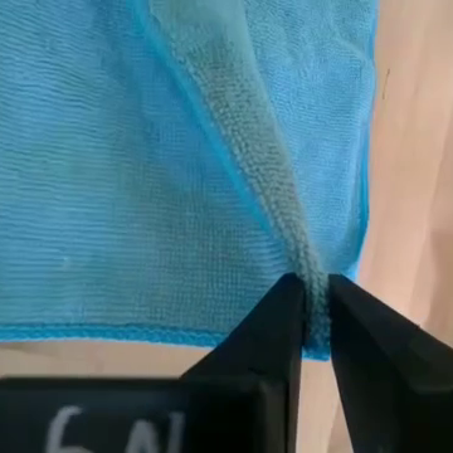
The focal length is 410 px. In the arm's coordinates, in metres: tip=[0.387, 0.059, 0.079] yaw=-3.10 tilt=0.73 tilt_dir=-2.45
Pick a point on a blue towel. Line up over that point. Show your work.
Blue towel: at (116, 140)
Spot straight below the gripper: (198, 281)
Gap right in the image ≈ -0.030 m
Gap up in the image ≈ 0.055 m
Image right, in the arm's axes = (cos(yaw), sin(yaw)) = (cos(-3.10), sin(-3.10)) = (-0.999, -0.042)
Image up, in the arm's axes = (-sin(yaw), cos(yaw)) = (0.042, -0.999)
Move = gap right * image right + gap up * image up = -0.030 * (-0.999, -0.042) + 0.055 * (0.042, -0.999) = (0.032, -0.054) m
Target = tip + move = (0.387, 0.059) + (0.032, -0.054) = (0.419, 0.005) m
Distance to move = sqrt(0.032^2 + (-0.054)^2) = 0.063 m
Lined up before the move (within 0.02 m)? 0.063 >= 0.02, so no
